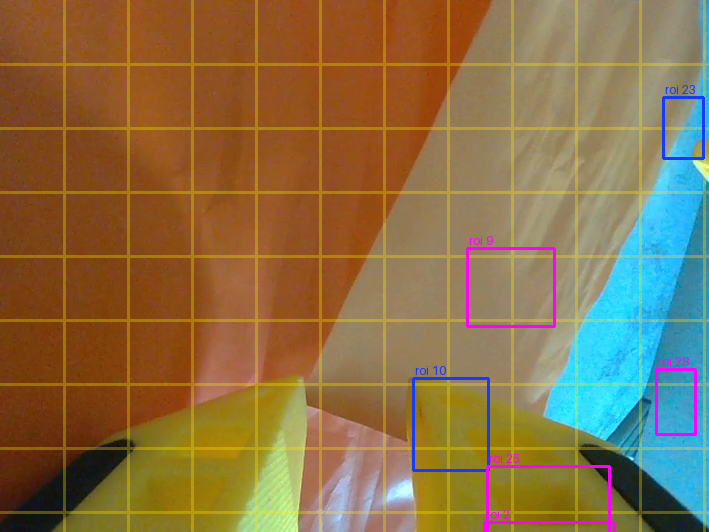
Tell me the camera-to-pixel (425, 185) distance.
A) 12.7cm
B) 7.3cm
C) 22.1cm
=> A
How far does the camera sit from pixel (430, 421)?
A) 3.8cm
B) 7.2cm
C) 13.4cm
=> B
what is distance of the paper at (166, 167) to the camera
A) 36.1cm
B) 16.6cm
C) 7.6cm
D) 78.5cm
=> C
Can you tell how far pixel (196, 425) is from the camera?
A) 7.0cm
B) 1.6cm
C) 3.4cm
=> A
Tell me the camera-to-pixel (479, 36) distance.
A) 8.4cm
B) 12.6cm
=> B
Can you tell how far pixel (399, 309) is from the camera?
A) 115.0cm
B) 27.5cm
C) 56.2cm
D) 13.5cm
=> D
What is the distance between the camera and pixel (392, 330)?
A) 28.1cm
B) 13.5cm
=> B
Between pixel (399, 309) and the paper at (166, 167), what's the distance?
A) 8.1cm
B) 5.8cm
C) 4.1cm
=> A
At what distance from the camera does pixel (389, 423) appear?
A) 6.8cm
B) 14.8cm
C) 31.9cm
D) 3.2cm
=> B
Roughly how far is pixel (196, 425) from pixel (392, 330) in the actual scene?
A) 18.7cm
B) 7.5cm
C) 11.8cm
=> B
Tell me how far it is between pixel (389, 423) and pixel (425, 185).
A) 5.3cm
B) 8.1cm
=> B
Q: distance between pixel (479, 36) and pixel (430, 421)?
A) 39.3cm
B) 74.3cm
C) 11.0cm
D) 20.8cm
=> C
